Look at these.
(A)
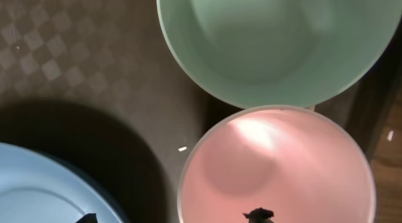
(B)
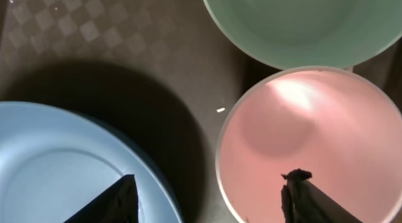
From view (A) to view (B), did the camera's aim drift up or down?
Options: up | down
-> down
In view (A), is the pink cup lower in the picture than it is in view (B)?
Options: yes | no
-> yes
